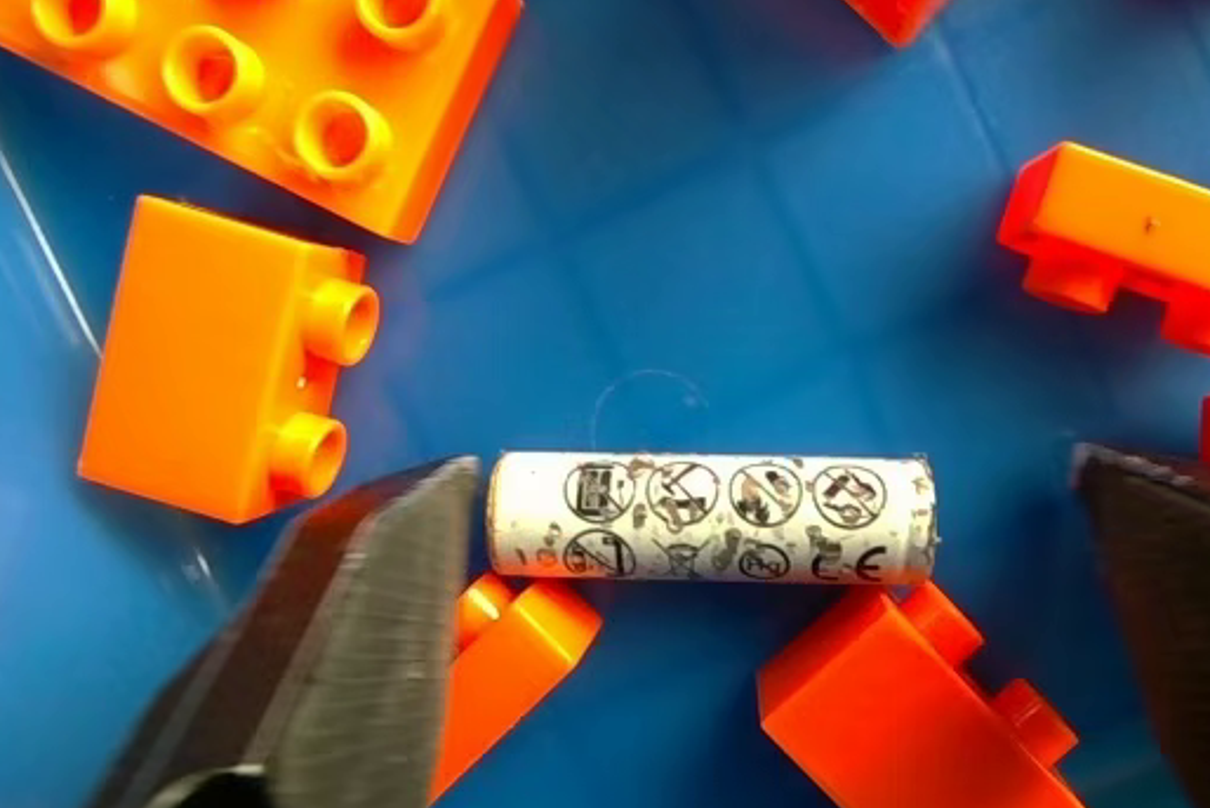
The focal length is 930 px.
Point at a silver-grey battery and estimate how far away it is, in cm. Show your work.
Location: (709, 521)
Edge pixels: (485, 513), (935, 522)
Size in pixels = √((935 - 485)² + (522 - 513)²) = 450 px
True size ≈ 4.7 cm
Distance from the camera = focal length × true size / size in pixels = 930 × 4.7 / 450 = 9.7 cm
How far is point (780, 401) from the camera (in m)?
0.11
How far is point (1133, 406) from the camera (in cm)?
10.6
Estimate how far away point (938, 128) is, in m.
0.10
